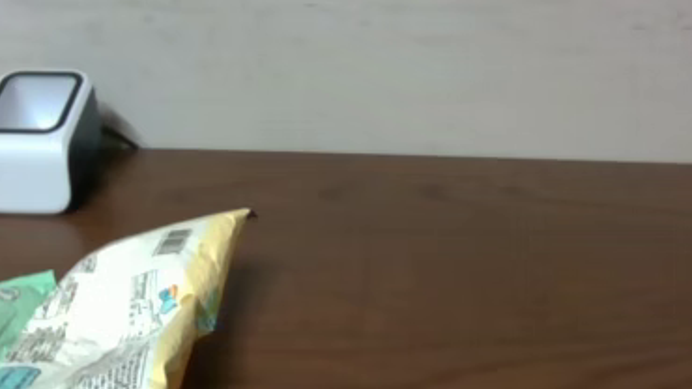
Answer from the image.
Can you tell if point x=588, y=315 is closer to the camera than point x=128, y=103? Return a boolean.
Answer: true
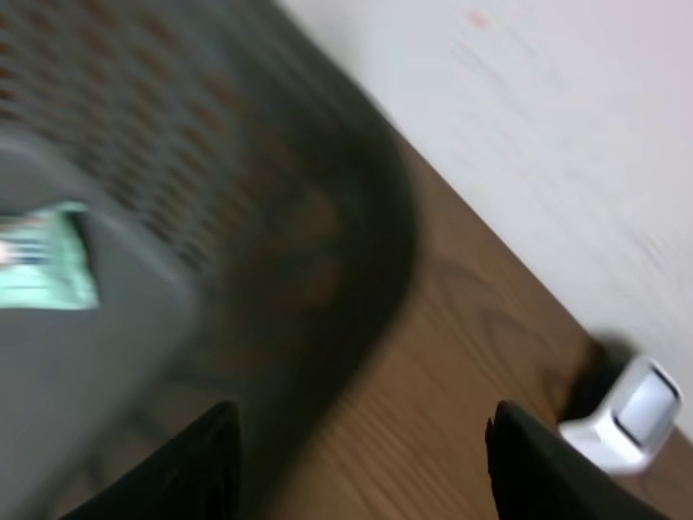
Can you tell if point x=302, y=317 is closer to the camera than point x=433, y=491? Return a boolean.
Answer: true
